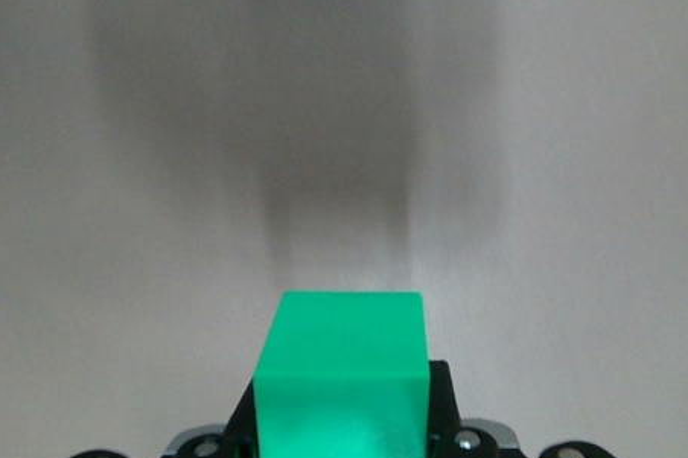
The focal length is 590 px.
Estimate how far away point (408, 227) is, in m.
0.21
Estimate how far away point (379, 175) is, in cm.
21.2
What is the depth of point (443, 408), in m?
0.13
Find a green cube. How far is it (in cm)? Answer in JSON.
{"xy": [344, 396], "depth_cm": 11.9}
